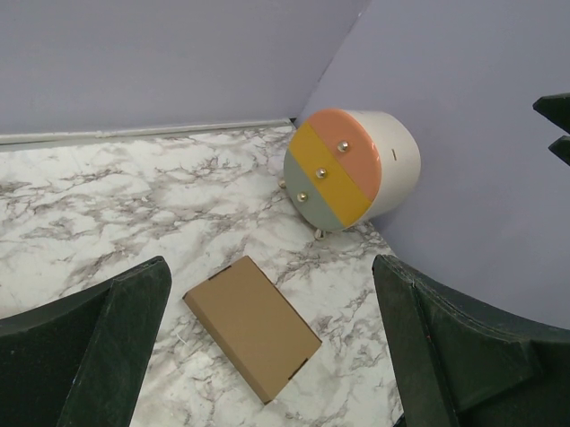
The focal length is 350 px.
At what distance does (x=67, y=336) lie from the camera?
0.079 metres

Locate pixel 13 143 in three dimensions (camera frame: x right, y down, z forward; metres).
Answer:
(-0.447, -0.115, 0.581)

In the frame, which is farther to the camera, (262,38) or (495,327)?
(262,38)

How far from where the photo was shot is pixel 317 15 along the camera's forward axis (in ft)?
2.548

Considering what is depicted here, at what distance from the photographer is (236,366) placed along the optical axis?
0.524 m

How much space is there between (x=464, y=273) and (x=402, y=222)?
0.622 feet

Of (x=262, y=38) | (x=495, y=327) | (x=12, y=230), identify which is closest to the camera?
(x=495, y=327)

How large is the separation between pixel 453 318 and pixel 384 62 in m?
0.872

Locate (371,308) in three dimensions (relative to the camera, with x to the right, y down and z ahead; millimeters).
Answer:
(181, 199, 733)

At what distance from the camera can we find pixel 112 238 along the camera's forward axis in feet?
1.844

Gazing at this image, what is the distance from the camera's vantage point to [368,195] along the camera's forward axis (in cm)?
64.7

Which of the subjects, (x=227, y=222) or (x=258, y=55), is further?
(x=258, y=55)

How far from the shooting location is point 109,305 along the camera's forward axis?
9.8 centimetres

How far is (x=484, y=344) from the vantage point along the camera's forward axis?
6.8 cm

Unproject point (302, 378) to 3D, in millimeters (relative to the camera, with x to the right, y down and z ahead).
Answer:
(29, 269, 568)

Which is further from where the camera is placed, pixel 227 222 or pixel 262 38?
pixel 262 38

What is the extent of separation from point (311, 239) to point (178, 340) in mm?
361

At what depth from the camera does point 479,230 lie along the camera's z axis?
77.6 centimetres

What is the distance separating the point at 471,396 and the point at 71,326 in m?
0.090

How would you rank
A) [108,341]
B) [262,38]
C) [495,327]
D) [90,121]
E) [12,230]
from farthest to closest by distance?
[262,38] > [90,121] > [12,230] > [108,341] > [495,327]

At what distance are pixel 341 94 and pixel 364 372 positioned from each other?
2.242 feet

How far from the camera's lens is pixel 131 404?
0.112 meters

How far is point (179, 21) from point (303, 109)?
1.661 ft
